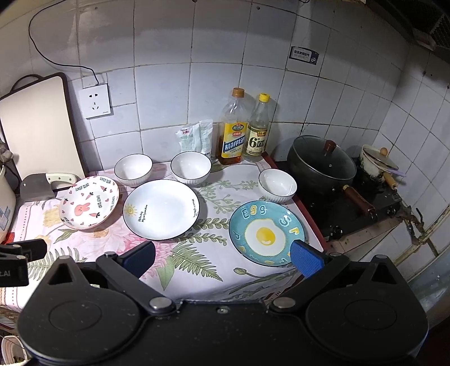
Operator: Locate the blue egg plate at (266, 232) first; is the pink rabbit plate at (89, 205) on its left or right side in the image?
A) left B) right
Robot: A
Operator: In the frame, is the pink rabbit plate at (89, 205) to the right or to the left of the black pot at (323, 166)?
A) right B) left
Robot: B
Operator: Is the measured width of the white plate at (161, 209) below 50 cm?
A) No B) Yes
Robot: B
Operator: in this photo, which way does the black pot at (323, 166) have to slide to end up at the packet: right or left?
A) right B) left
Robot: B
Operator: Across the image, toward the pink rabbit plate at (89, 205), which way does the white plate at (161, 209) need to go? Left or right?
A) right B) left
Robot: B
